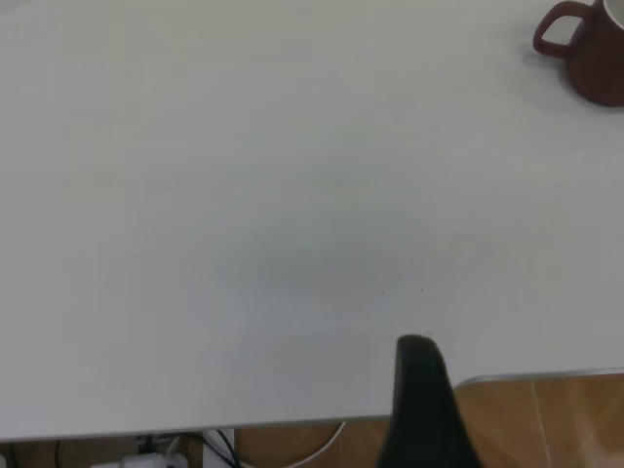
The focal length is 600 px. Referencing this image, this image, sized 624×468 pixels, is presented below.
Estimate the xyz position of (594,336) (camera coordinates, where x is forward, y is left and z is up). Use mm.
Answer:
(463, -212, -74)

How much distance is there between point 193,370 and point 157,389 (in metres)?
0.029

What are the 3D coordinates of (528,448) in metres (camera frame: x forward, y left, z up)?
(1.303, -0.454, -0.448)

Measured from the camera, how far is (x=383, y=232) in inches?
19.72

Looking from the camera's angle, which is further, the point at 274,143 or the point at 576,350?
the point at 274,143

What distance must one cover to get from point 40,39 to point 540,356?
0.542m

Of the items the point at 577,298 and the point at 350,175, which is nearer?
the point at 577,298

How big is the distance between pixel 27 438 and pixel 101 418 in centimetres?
5.6

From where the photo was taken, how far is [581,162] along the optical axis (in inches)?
20.73

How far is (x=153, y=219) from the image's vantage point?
0.508 m

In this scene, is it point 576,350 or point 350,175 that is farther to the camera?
point 350,175

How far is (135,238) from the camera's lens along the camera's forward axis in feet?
1.644

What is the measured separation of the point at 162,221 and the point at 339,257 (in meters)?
0.154

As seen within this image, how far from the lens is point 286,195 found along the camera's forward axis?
1.693 ft

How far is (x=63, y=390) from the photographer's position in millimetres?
451

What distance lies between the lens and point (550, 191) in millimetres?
515

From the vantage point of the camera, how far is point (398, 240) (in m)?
0.498

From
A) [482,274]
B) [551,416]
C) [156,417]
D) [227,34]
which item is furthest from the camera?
[551,416]

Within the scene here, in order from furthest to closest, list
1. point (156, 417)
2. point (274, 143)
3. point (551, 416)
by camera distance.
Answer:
point (551, 416) > point (274, 143) > point (156, 417)

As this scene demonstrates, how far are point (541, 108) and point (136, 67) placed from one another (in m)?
0.381

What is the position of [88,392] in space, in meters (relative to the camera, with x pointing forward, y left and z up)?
(0.450, 0.172, -0.113)

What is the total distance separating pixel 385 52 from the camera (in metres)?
0.580

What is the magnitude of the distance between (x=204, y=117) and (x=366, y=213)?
17.6cm
